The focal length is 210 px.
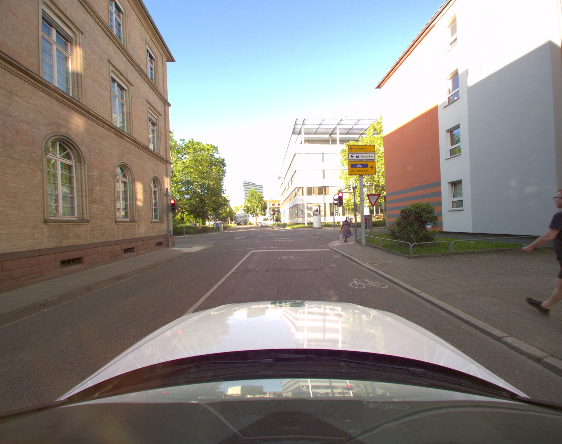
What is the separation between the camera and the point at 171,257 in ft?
33.5

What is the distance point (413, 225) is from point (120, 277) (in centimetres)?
1088

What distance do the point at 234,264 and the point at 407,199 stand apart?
41.8 feet

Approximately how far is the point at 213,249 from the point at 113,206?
566cm

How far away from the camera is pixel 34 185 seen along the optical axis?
6061 mm

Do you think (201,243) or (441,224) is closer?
(441,224)

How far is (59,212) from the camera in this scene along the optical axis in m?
7.04

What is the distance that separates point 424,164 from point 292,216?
143 feet

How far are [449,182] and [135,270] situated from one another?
49.9ft

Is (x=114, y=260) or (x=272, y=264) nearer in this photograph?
(x=272, y=264)

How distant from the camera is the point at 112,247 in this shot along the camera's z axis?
8975 millimetres

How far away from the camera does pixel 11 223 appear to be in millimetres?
5477

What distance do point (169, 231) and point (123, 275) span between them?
24.9 feet

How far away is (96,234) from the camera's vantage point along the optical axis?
8.30 m

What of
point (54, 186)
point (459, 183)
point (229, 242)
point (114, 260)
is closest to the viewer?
point (54, 186)

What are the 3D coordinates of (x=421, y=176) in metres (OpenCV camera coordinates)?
(8.62, -2.76, 13.30)

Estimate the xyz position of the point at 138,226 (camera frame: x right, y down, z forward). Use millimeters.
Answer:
(-7684, 287, 11056)

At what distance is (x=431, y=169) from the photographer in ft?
40.8

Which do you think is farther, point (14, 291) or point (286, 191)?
point (286, 191)

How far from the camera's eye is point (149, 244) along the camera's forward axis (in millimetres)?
11910

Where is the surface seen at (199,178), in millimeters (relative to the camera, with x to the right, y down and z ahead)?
(-13463, -6659, 33241)

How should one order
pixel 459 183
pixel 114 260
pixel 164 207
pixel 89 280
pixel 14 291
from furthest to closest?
pixel 164 207, pixel 459 183, pixel 114 260, pixel 89 280, pixel 14 291

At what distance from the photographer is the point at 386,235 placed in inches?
463
